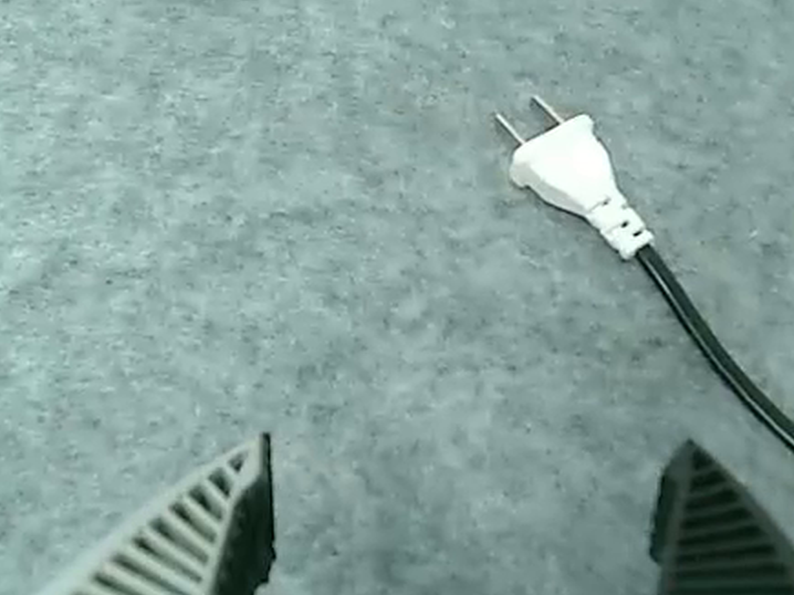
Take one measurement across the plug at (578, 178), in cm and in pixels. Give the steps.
True size ≈ 1.7 cm
Edge pixels: (541, 198), (610, 161)
Size in the image = sqrt((610 - 541)^2 + (198 - 161)^2) = 78 px
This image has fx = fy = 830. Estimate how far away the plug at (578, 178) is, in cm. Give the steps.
Depth = focal length * true size / size in the image = 830 * 1.7 / 78 = 18.1 cm
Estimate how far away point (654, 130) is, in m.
0.20
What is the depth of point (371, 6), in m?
0.21
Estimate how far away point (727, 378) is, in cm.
17.5
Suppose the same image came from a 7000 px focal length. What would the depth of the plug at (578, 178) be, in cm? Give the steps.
Depth = focal length * true size / size in the image = 7000 * 1.7 / 78 = 152.6 cm
